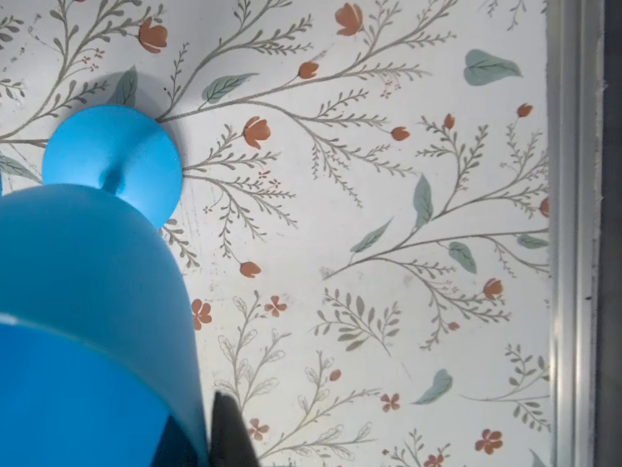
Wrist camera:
When you look at this photo, can you tell me which of the two, point (450,153) or point (609,90), is positioned farther away from the camera that took it? It would be point (609,90).
How far into the scene is point (343,404), counting from the camera? About 28.3 centimeters from the camera.
Could you tell me how far apart point (377,461) and point (609,90) really are? Roughly 26.9 centimeters.
Quick one: point (377,461) or point (300,260), which is farther out from the camera? The farther one is point (377,461).
